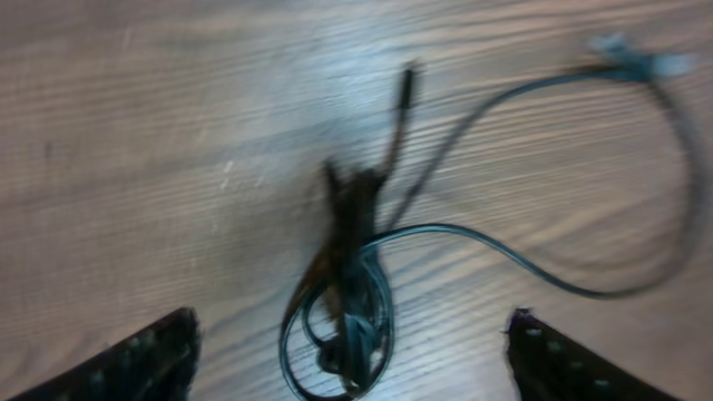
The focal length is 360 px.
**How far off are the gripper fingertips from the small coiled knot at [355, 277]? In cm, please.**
Measured at the fingertips, my distance to the small coiled knot at [355, 277] is 11.9 cm.

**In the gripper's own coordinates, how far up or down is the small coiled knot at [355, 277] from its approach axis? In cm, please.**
The TCP, moving up or down in the gripper's own frame to center on the small coiled knot at [355, 277], needs to go 6.3 cm down.

